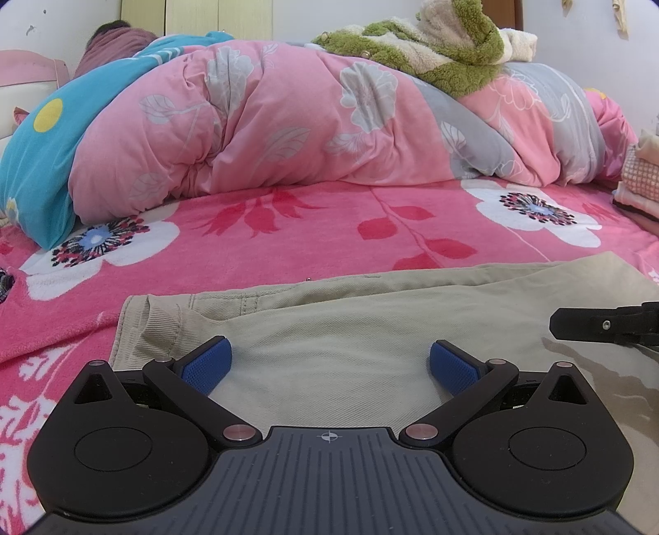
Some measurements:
Depth reading at point x=211, y=369? 113 millimeters
I want to know how far point x=150, y=143 is from the camera. 293 millimeters
Depth of point x=326, y=179 from the viewer? 406 millimeters
In this picture, how far from the camera is point x=348, y=139? 375 millimeters
camera to point x=592, y=260 distance pls 223 millimeters
hey which is further back, point x=248, y=483 or point x=580, y=175 Point x=580, y=175
